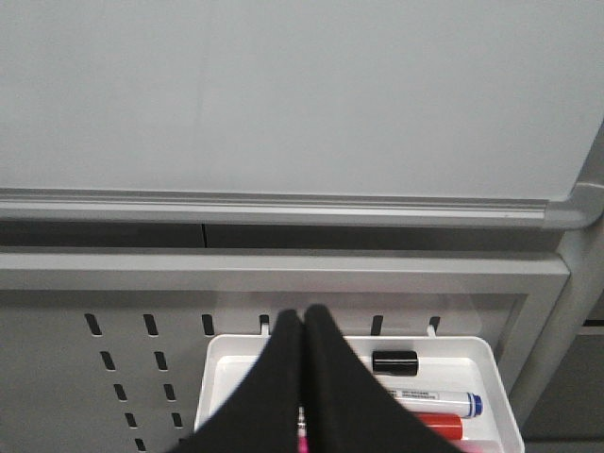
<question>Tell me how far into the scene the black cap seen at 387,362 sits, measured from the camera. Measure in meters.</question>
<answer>Looks like 0.327 m.</answer>
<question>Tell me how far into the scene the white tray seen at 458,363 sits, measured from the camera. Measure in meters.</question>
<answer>Looks like 0.332 m.</answer>
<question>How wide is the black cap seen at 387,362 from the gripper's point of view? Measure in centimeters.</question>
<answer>About 1.7 cm.</answer>
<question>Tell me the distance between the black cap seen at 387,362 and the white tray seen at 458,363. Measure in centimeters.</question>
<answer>It comes to 5.1 cm.</answer>
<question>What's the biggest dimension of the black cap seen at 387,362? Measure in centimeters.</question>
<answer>Roughly 3.1 cm at its longest.</answer>
